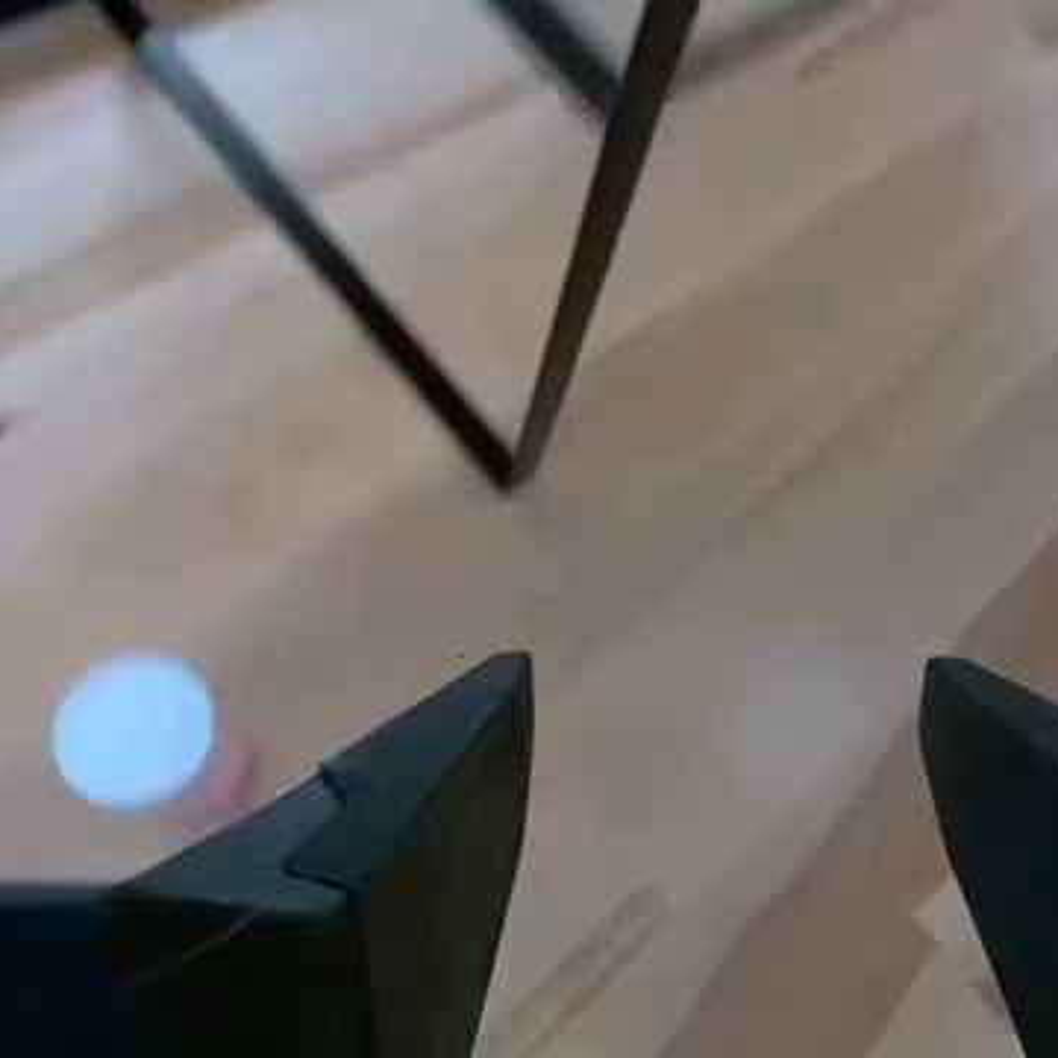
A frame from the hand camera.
Determine the physical width of the white cap at 133,724. Roughly is fine. Tell me briefly. About 1 in across.
What's the camera depth reading for the white cap at 133,724? Roughly is fine. Answer in a sentence. The camera is 7 in from the white cap at 133,724.
